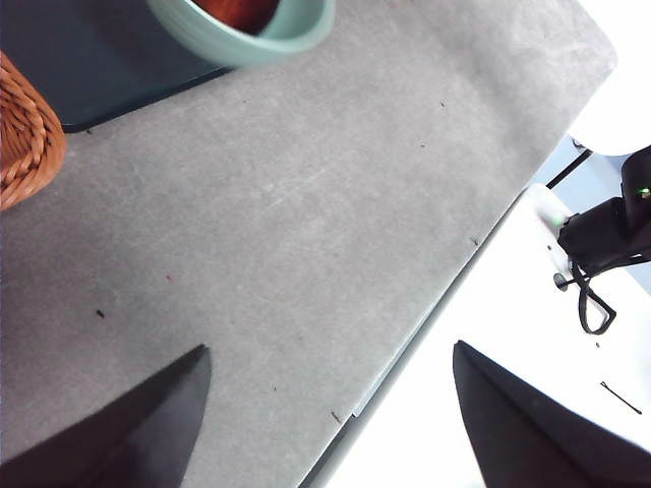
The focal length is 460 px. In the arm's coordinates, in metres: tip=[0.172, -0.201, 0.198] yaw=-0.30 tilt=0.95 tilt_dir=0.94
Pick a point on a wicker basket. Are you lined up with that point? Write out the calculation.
Wicker basket: pixel (33, 139)
Spot straight below the gripper: (206, 438)
Gap right in the picture ≈ -0.114 m
Gap up in the picture ≈ 0.121 m
Picture right, in the arm's axes = (cos(yaw), sin(yaw)) = (cos(-0.30), sin(-0.30)) = (0.955, -0.296)
Picture up, in the arm's axes = (-sin(yaw), cos(yaw)) = (0.296, 0.955)
Move = gap right × picture right + gap up × picture up = -0.114 × (0.955, -0.296) + 0.121 × (0.296, 0.955) = (-0.073, 0.149) m
Goal = tip + move = (0.172, -0.201) + (-0.073, 0.149) = (0.099, -0.052) m
Length of the move = √((-0.073)² + 0.149²) = 0.166 m
Lined up (within 0.02 m)? 0.166 ≥ 0.02, so no
